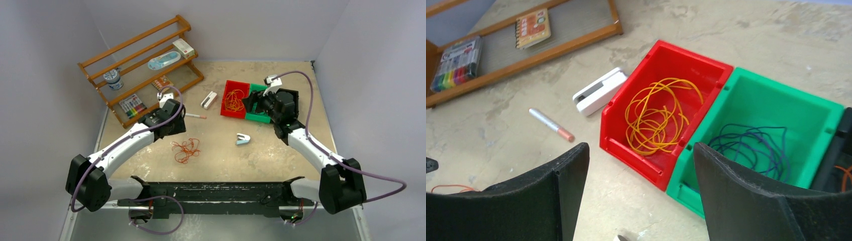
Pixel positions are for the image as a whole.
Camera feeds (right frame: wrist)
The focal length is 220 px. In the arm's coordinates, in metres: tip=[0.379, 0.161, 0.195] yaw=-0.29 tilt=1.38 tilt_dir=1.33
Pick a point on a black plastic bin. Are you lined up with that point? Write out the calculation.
Black plastic bin: at (839, 146)
Spot straight below the gripper: (669, 185)
Offset right in the image ≈ 0.175 m
Offset up in the image ≈ 0.023 m
Image right, in the arm's axes = (cos(yaw), sin(yaw)) = (cos(-0.29), sin(-0.29)) = (0.958, -0.286)
Image up, in the arm's axes = (-sin(yaw), cos(yaw)) = (0.286, 0.958)
Move = offset right × image right + offset up × image up = 0.175 × (0.958, -0.286) + 0.023 × (0.286, 0.958) = (0.174, -0.028) m
New position = tip + move = (0.379, 0.161) + (0.174, -0.028) = (0.553, 0.133) m
Length of the move = √(0.174² + (-0.028)²) = 0.176 m
Lined up (within 0.02 m)? 0.176 ≥ 0.02, so no
